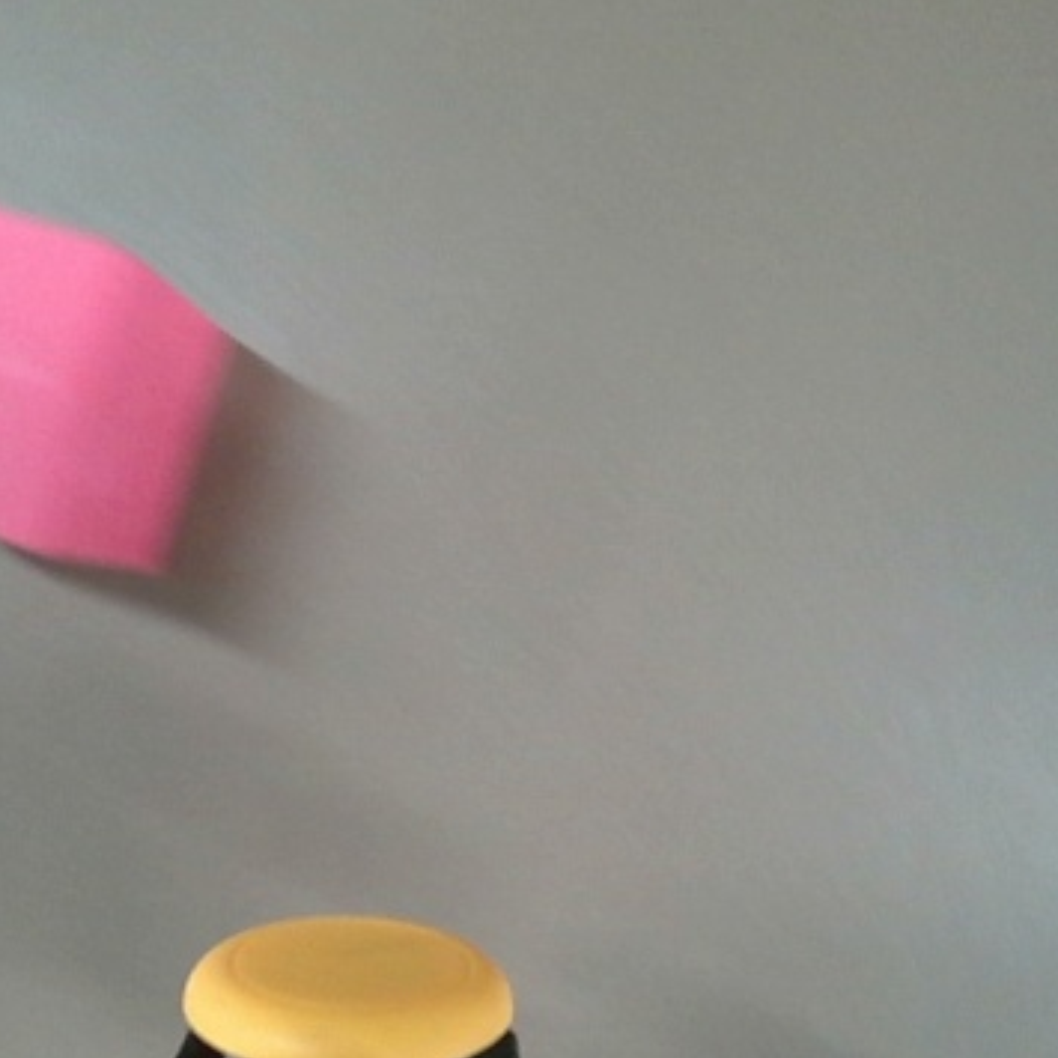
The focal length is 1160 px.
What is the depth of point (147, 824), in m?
0.28
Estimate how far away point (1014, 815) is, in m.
0.25
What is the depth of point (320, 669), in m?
0.27
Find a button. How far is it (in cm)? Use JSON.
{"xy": [347, 1005], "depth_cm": 12.9}
